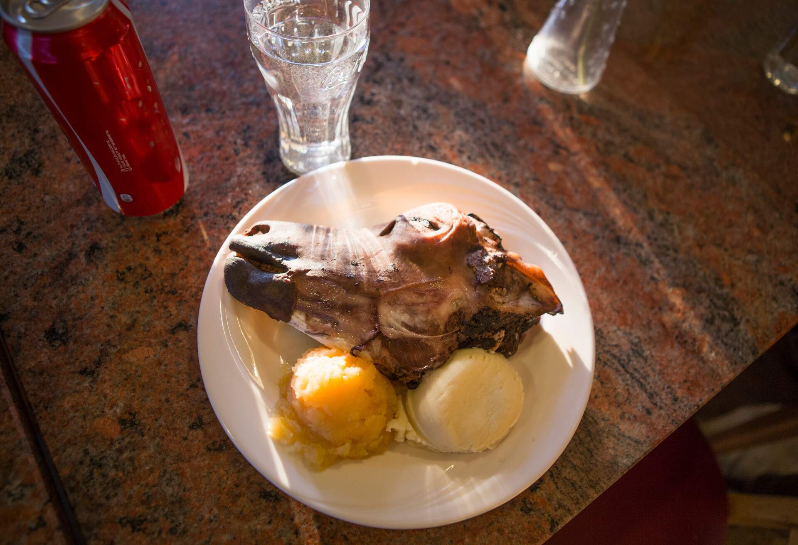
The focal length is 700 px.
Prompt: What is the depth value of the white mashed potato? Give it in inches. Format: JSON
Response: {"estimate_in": 18.4}

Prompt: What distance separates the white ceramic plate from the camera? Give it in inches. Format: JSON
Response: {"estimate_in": 18.0}

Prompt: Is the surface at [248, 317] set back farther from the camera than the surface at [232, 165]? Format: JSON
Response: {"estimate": false}

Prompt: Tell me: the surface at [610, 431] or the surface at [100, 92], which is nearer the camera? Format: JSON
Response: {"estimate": "surface at [100, 92]"}

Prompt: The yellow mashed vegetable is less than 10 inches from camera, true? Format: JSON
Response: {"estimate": false}

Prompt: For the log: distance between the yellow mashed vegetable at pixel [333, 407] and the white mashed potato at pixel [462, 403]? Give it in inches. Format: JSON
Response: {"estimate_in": 3.4}

